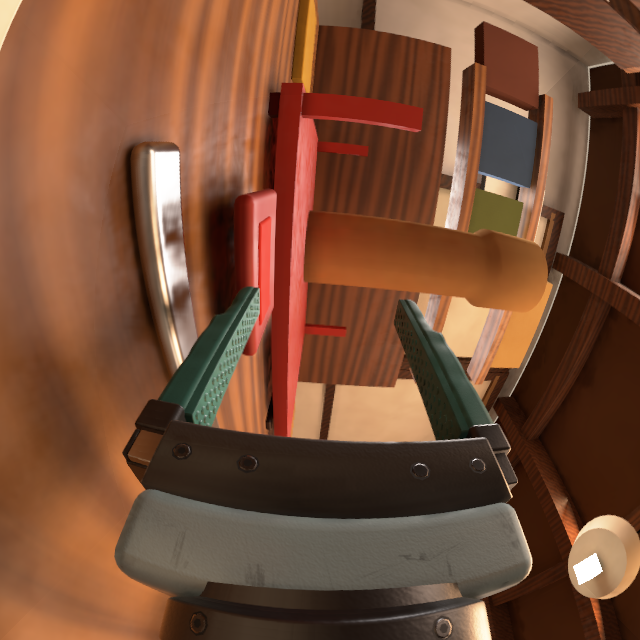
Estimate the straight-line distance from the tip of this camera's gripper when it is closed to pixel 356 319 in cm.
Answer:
101.7

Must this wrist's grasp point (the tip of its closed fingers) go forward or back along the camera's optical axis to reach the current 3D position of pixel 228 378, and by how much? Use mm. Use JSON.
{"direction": "back", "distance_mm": 58}

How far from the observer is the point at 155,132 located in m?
0.09

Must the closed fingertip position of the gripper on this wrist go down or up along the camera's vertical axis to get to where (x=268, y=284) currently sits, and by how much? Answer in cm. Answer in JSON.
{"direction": "up", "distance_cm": 2.1}

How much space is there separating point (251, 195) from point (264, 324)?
4.42 inches

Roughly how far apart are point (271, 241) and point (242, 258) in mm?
67

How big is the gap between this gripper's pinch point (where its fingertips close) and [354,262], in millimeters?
474

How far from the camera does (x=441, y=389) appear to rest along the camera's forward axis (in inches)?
3.78

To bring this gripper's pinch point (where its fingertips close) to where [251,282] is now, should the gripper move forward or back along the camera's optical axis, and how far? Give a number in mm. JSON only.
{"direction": "forward", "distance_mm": 19}

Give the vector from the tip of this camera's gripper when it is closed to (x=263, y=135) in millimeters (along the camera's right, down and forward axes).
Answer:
(-70, -203, 110)

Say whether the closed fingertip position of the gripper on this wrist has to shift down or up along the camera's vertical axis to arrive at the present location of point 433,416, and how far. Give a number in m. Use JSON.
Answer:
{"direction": "down", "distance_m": 0.045}

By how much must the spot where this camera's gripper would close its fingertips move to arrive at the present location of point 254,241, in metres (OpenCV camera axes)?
(-0.047, -0.042, 0.009)

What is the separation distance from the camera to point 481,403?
0.287ft

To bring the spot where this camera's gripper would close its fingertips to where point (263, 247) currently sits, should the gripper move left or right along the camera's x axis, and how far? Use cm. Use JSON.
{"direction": "left", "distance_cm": 4.5}

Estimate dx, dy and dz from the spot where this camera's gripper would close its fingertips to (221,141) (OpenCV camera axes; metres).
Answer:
(-0.075, -0.118, 0.000)

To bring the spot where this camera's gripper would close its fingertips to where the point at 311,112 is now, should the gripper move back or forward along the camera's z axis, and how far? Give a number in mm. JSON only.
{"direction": "forward", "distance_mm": 108}

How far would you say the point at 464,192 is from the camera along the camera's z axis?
0.91 metres

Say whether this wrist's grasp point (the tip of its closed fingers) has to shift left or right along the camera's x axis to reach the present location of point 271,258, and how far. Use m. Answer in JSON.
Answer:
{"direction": "left", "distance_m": 0.048}

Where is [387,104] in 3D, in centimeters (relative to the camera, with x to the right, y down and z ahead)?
(8.0, -25.5, 26.7)

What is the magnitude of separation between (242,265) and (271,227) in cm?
6.6
